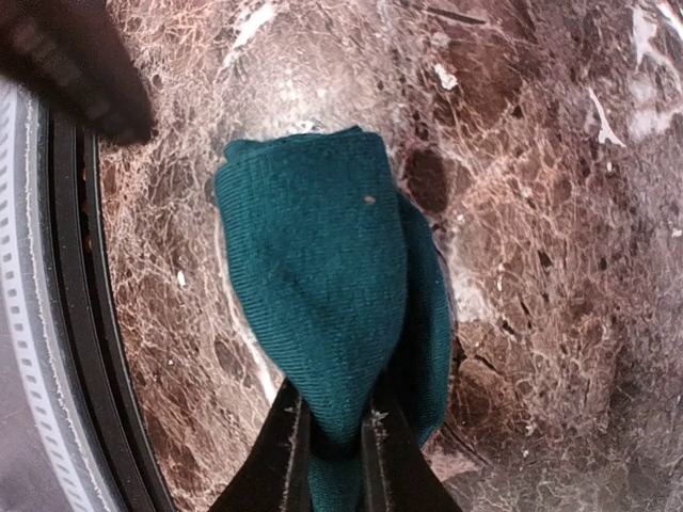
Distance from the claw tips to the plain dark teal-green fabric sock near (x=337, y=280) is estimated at 0.030 metres.
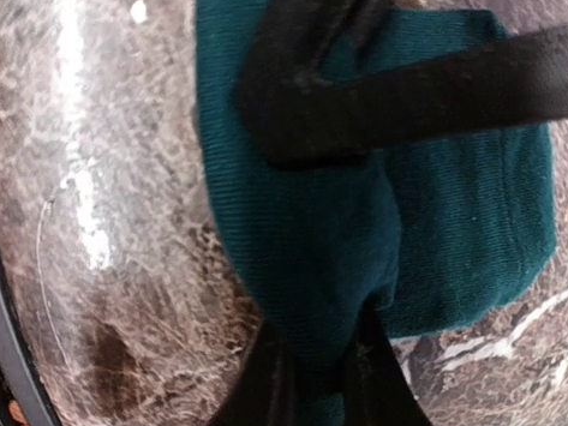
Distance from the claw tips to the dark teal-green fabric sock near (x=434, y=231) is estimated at 0.036 metres.
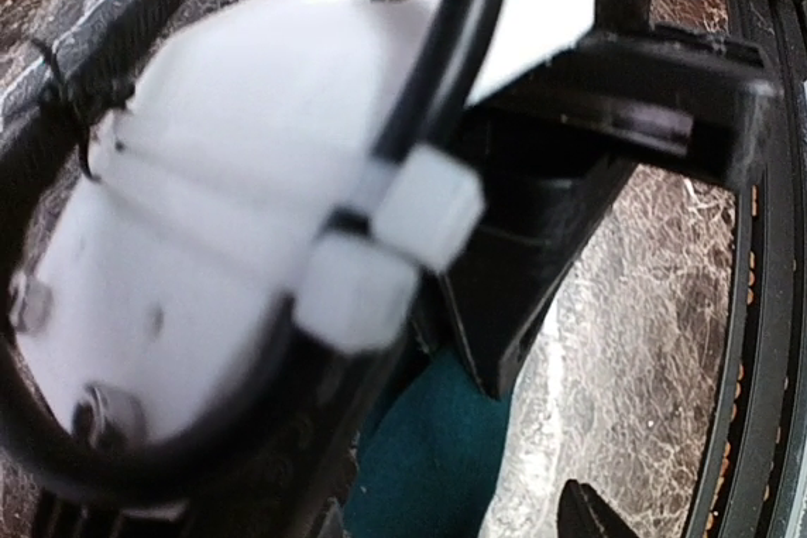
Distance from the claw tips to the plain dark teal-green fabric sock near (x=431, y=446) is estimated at 0.026 metres.
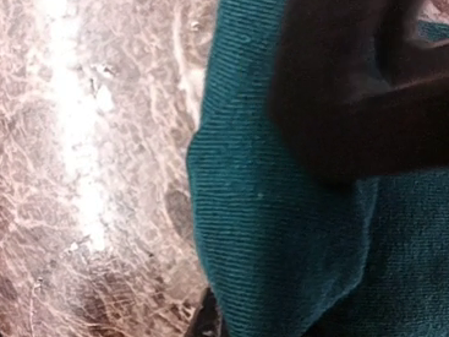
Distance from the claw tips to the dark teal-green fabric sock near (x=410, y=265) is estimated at 0.039 metres.
